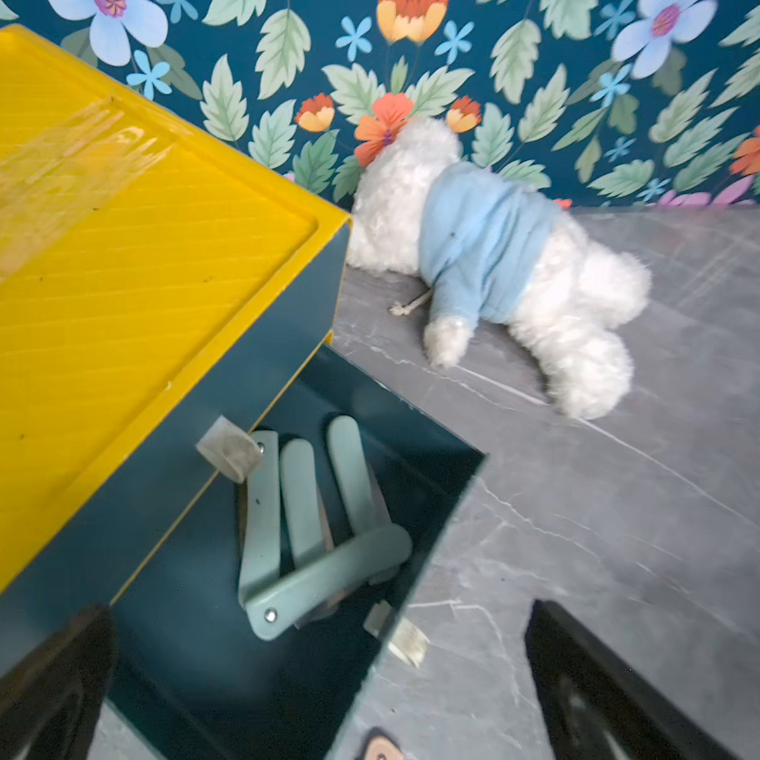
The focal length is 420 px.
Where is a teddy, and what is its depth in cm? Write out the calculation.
Location: (511, 265)
Endpoints: (358, 186), (630, 379)
Size in the image = √((630 − 358)² + (379 − 186)²) = 334 px
Actual size ≈ 29.5 cm
Distance = focal length × actual size ÷ size in the image = 420 × 29.5 ÷ 334 = 37.1 cm
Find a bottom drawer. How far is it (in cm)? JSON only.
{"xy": [216, 692], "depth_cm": 21.9}
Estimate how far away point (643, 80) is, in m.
0.446
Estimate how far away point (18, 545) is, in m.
0.107
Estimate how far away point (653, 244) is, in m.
0.537
